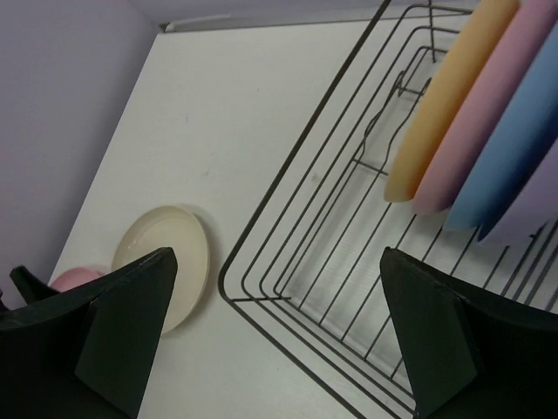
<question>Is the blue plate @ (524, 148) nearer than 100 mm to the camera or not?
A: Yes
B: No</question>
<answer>B</answer>
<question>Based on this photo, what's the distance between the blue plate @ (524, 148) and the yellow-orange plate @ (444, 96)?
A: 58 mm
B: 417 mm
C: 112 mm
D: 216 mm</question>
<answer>A</answer>
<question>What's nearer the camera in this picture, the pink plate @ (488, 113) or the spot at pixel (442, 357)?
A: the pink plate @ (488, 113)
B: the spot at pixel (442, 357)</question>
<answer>B</answer>
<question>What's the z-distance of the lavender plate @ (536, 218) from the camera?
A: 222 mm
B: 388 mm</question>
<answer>A</answer>
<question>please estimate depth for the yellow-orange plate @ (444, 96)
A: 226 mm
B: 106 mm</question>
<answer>A</answer>
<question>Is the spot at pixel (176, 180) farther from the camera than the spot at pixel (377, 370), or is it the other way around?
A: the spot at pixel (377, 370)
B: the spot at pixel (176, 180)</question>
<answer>B</answer>
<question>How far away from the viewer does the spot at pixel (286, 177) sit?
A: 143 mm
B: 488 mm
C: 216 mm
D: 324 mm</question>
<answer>B</answer>
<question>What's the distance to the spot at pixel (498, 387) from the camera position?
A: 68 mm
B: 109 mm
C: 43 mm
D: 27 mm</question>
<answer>A</answer>
